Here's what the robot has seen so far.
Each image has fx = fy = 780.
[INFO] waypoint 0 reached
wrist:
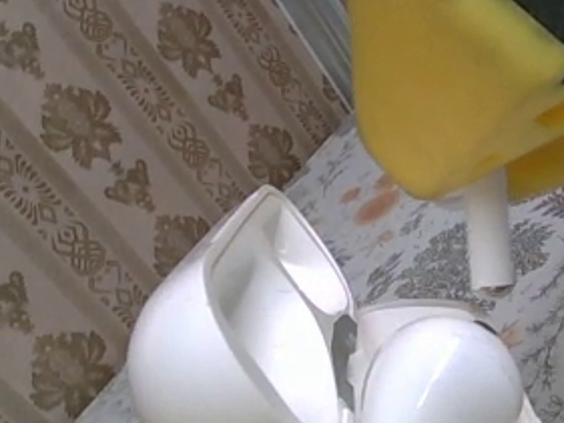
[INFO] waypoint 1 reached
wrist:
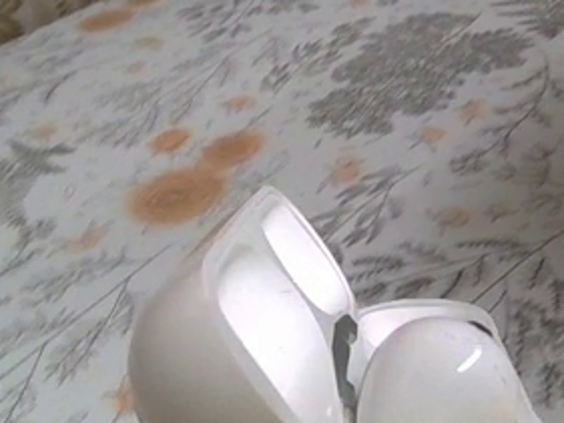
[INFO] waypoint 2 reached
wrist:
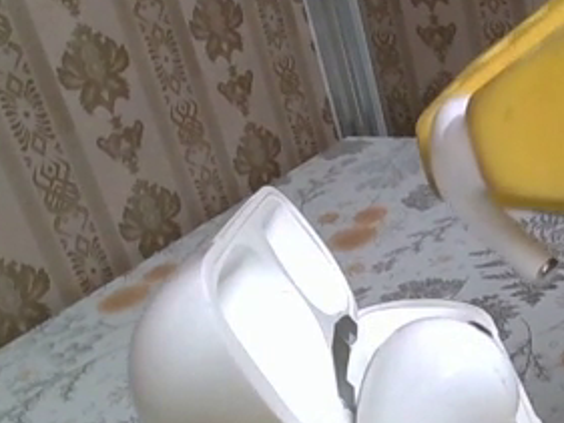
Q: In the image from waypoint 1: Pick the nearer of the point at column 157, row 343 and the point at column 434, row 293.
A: the point at column 157, row 343
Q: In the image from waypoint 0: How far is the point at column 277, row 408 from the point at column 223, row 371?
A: approximately 0.5 cm
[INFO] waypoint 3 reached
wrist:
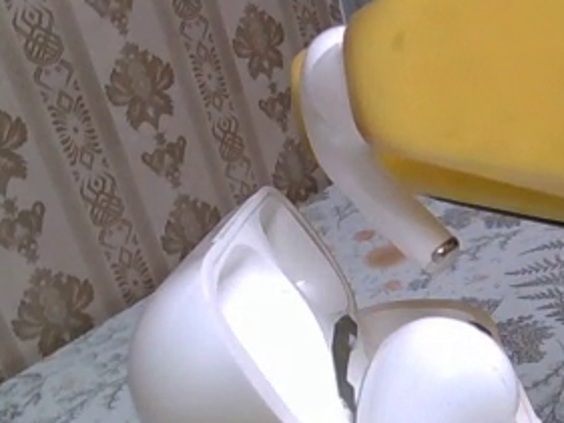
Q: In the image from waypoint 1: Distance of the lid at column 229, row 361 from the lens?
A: approximately 6.4 cm
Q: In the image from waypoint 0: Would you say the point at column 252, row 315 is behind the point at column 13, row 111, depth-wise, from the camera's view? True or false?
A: false
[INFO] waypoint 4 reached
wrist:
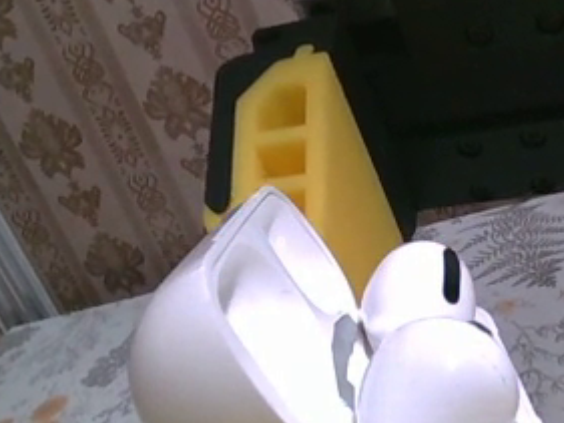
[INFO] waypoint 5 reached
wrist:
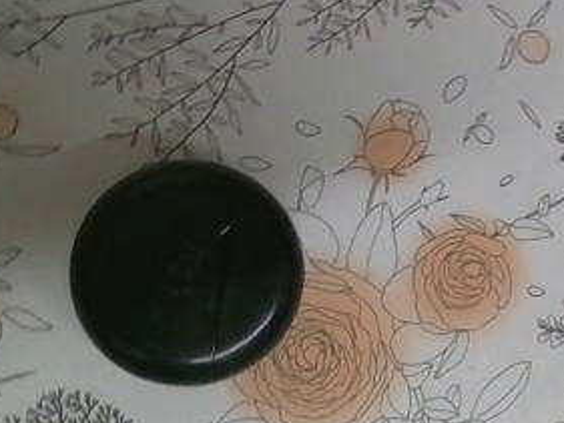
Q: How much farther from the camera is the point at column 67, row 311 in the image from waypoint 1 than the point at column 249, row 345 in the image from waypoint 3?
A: 25.0 cm
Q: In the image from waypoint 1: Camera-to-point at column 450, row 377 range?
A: approximately 6.8 cm
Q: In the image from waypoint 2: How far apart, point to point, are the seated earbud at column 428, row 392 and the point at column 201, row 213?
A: approximately 70.1 cm
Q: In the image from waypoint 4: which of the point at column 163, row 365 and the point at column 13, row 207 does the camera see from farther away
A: the point at column 13, row 207
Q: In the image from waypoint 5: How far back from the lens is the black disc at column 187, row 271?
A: approximately 17.0 cm
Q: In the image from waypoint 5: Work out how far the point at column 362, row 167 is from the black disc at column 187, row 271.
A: approximately 5.3 cm
